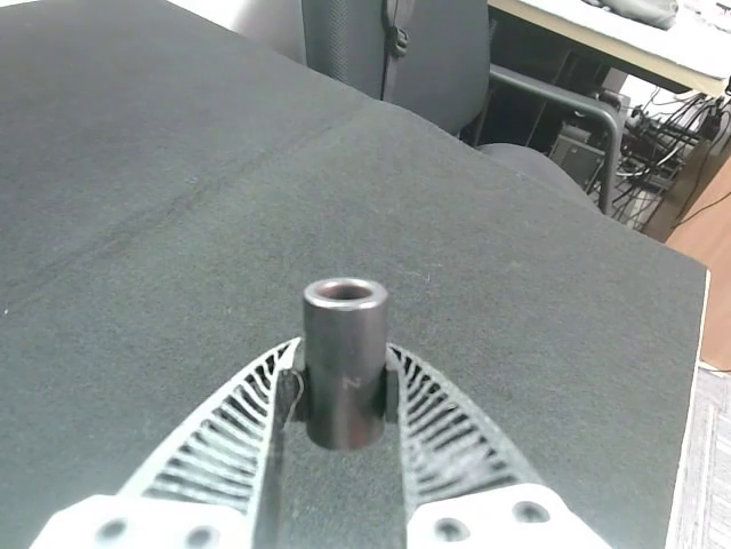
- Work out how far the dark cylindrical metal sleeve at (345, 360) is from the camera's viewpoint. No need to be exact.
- 11cm
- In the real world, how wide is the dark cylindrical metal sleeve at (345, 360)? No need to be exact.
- 2cm
